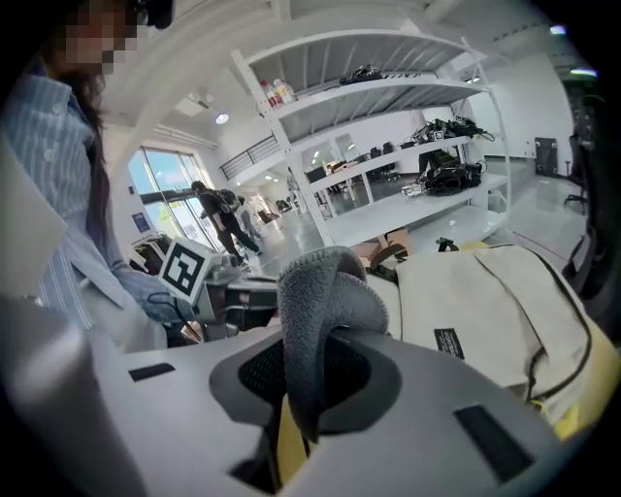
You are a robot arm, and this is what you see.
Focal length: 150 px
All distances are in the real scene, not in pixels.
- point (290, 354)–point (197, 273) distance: 13.7 cm.
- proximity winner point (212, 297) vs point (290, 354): Point (290, 354).
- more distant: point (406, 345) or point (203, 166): Point (203, 166).
